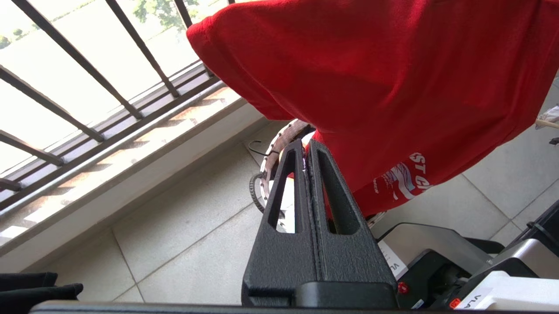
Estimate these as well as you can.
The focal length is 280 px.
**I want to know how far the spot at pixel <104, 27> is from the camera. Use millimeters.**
~660 mm

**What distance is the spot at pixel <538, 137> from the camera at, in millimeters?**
~1116 mm

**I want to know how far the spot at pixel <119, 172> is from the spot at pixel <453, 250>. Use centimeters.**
~100.0 cm

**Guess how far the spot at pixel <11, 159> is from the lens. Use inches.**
~31.4 in

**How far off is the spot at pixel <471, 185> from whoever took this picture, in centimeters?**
~106.8 cm

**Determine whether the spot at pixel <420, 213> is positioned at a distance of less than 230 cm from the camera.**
Yes

